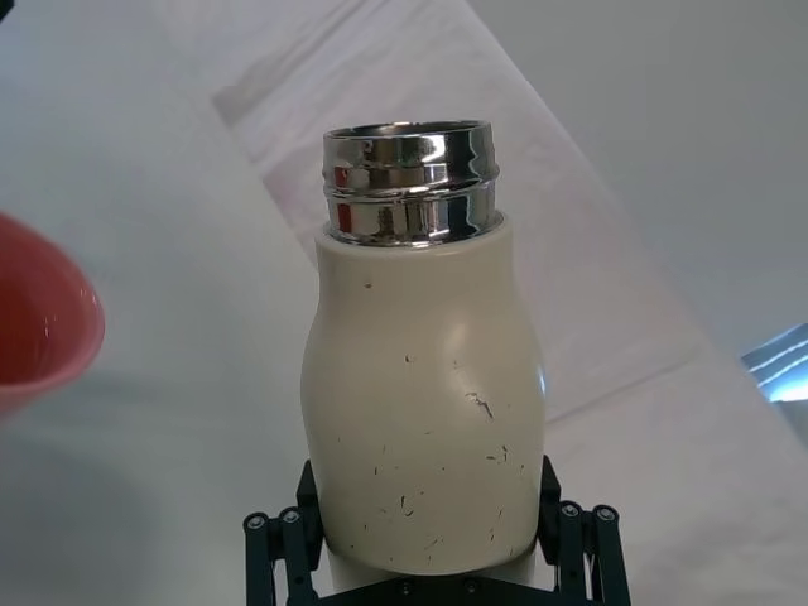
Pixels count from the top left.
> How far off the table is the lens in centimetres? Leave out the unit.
20.9
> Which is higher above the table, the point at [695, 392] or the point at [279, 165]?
point at [695, 392]
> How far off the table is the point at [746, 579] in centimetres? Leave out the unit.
18.4
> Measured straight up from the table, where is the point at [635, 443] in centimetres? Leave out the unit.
17.3
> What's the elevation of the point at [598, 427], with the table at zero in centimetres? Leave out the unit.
15.1
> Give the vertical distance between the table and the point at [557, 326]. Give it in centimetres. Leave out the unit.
17.7
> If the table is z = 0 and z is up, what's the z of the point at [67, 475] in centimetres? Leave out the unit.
0.0
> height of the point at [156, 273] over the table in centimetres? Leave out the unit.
0.0
